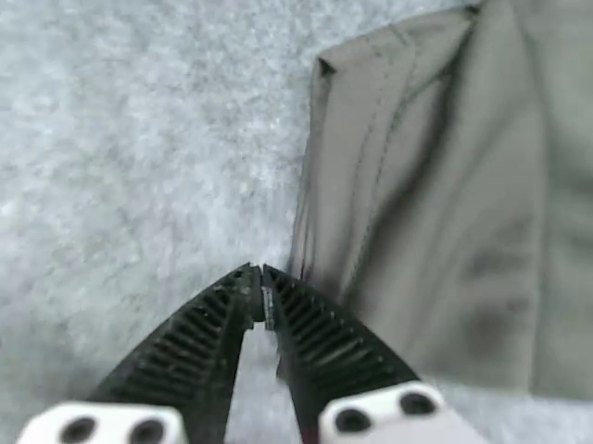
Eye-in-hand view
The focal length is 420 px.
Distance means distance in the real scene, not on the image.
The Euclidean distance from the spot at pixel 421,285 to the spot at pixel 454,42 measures 7 centimeters.
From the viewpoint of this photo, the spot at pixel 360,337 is 10 centimeters away.
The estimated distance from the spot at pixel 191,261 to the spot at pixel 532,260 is 11 centimeters.
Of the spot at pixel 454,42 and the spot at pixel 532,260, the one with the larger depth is the spot at pixel 532,260.
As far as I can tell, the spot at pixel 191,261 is 14 centimeters from the camera.
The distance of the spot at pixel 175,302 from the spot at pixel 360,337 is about 8 centimeters.
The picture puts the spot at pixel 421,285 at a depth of 14 centimeters.
